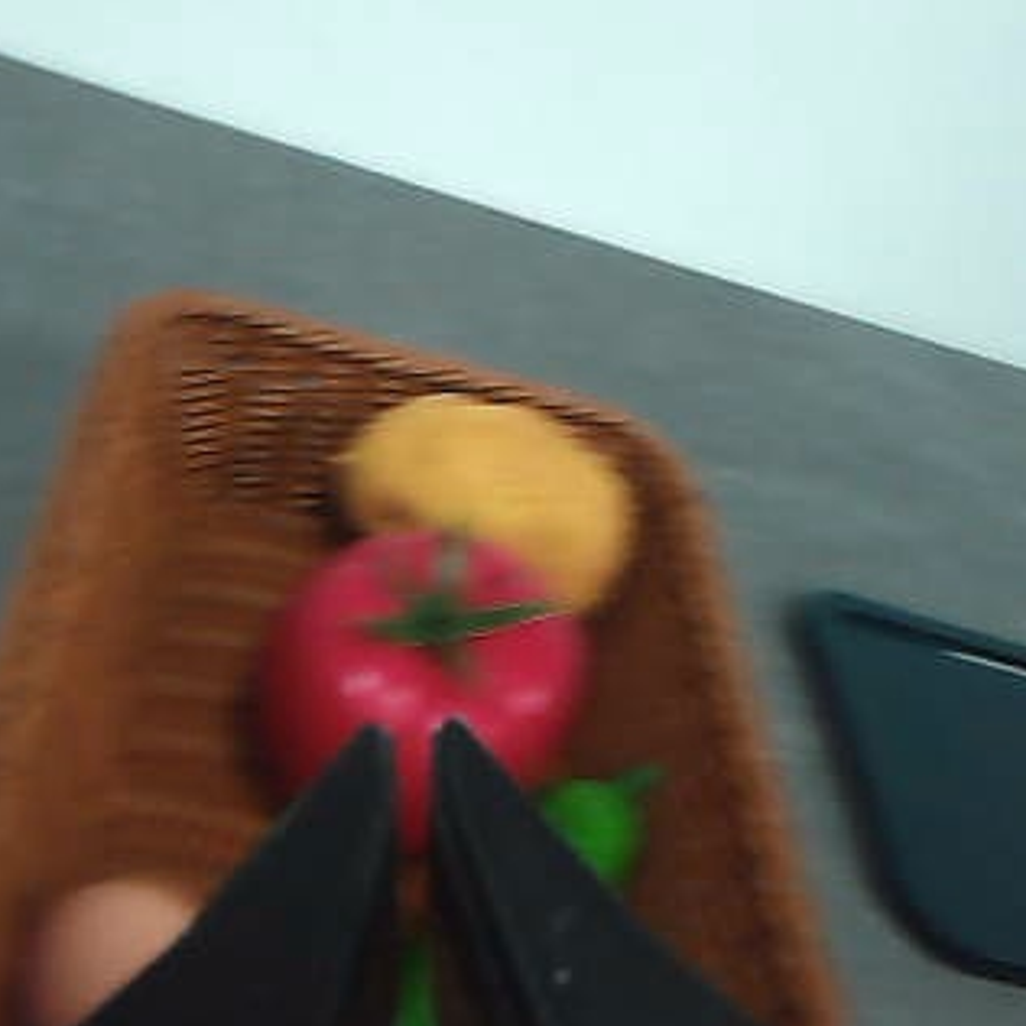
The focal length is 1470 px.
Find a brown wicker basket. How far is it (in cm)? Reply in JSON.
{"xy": [105, 761], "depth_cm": 37.2}
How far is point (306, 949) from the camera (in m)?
0.086
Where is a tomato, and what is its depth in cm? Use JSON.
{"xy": [413, 631], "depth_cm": 35.3}
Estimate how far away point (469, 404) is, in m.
0.452
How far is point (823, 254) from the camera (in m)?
0.806
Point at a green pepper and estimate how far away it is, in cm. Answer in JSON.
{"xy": [595, 816], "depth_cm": 37.3}
